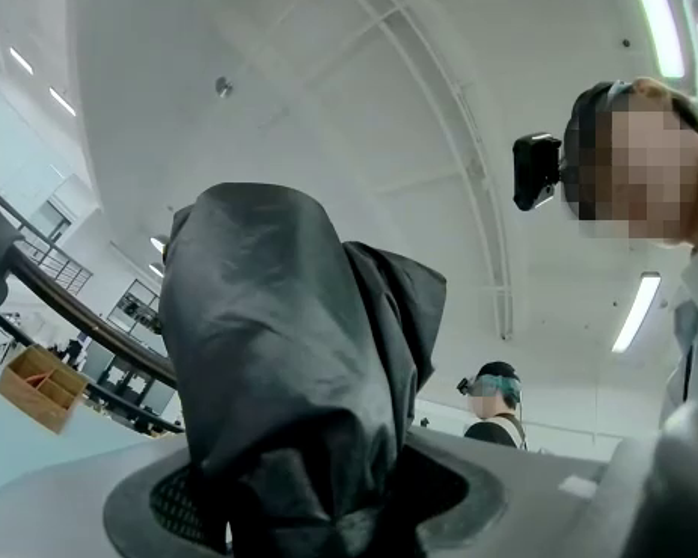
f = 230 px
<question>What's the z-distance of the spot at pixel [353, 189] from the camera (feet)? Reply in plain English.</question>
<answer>The range from the camera to the spot at pixel [353, 189] is 9.3 ft.</answer>
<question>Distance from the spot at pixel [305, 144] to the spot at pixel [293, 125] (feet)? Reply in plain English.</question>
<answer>The 3D distance between the spot at pixel [293, 125] and the spot at pixel [305, 144] comes to 0.8 ft.</answer>
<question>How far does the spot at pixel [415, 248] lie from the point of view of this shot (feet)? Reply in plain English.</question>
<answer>The camera is separated from the spot at pixel [415, 248] by 10.3 ft.</answer>
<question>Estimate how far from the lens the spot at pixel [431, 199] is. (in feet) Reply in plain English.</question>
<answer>The image puts the spot at pixel [431, 199] at a depth of 8.2 ft.</answer>
